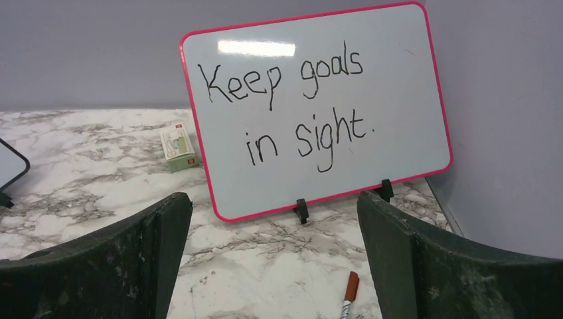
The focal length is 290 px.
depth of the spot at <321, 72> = 46cm
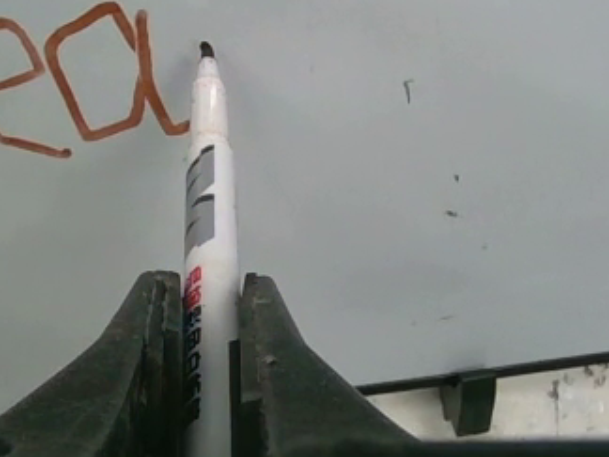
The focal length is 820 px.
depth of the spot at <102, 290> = 25cm
